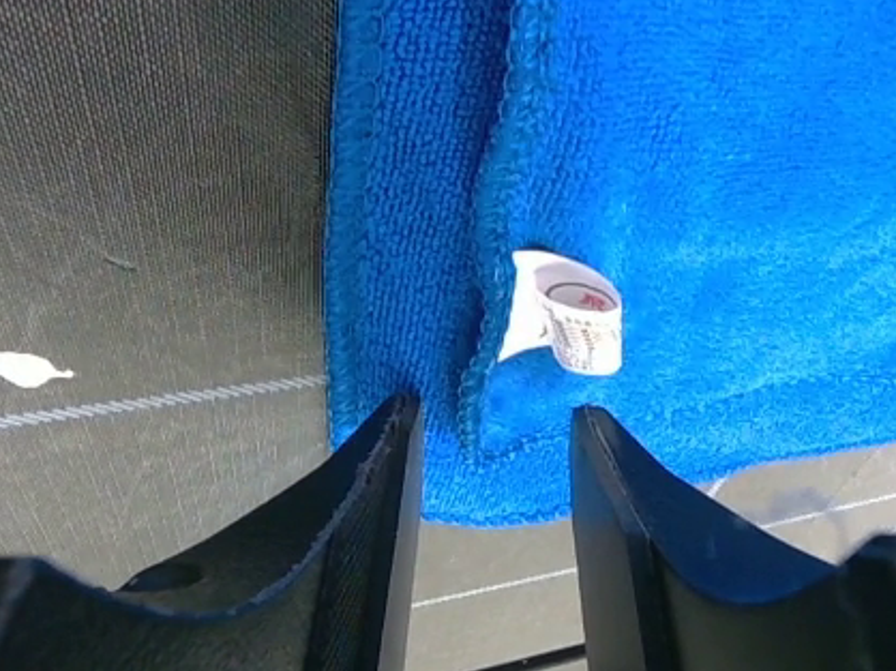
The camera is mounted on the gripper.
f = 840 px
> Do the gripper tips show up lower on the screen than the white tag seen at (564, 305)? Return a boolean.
True
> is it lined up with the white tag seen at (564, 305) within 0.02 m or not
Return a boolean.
False
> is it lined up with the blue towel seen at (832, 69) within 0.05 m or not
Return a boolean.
False
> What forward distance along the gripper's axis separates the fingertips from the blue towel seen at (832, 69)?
0.018 m
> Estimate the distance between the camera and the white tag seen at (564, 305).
0.128 m
